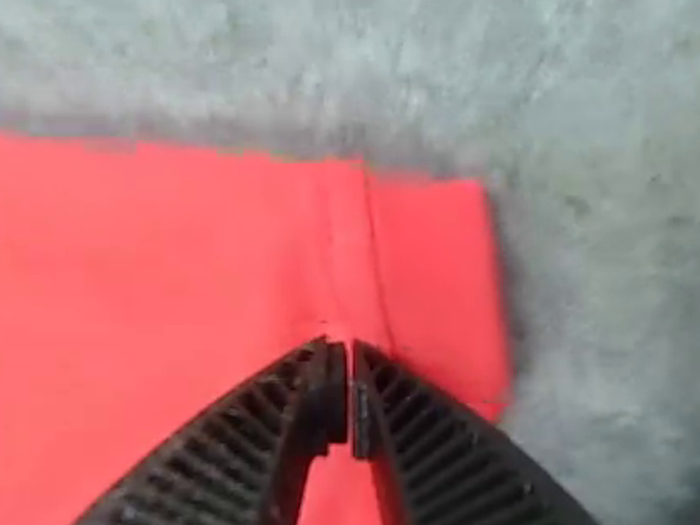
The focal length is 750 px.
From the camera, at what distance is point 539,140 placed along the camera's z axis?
0.432 feet

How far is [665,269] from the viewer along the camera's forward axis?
0.453ft

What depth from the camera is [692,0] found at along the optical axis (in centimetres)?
12.1

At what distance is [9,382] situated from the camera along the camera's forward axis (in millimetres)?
150

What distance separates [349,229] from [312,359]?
24 millimetres

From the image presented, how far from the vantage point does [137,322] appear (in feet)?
0.472

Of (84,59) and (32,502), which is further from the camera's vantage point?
(32,502)

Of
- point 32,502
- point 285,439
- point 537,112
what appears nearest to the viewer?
point 285,439

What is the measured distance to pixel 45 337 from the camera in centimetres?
14.6

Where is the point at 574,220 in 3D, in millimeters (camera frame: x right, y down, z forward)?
(41, -8, 136)

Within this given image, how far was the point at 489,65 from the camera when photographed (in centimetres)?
12.8

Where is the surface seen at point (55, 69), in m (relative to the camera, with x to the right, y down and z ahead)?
(-0.051, -0.033, 0.134)

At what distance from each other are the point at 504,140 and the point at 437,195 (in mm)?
15

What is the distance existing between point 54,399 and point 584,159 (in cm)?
10.9

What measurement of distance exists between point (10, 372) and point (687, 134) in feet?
0.433

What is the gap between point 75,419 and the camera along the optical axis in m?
0.150

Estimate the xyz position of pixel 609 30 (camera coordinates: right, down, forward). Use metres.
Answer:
(0.043, -0.039, 0.124)

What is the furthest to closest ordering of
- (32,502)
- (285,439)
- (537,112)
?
1. (32,502)
2. (537,112)
3. (285,439)

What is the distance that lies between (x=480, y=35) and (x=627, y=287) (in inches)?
2.14

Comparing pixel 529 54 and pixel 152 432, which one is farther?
pixel 152 432

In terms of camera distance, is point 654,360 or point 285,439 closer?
point 285,439

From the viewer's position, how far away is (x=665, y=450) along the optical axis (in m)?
0.152
